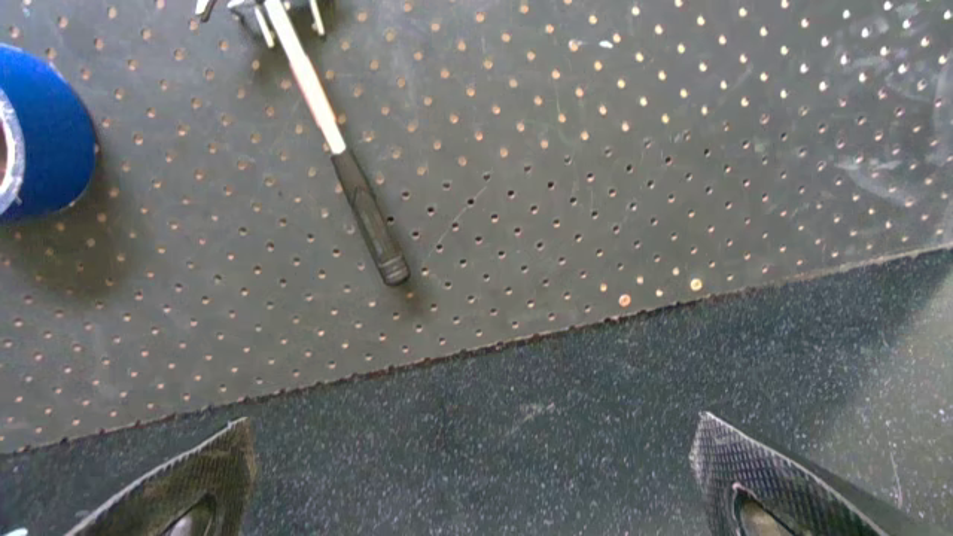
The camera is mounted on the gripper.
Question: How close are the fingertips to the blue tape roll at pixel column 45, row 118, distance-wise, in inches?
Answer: 10.9 in

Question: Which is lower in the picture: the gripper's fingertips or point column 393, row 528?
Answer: Point column 393, row 528

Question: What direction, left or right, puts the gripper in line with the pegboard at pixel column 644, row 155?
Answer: Right

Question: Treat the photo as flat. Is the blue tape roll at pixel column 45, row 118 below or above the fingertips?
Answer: Above

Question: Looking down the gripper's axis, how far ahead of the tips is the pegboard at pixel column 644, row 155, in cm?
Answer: 23.1 cm

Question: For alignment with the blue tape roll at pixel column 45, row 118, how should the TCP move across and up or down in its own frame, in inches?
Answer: 8.5 in to the left and 1.1 in up

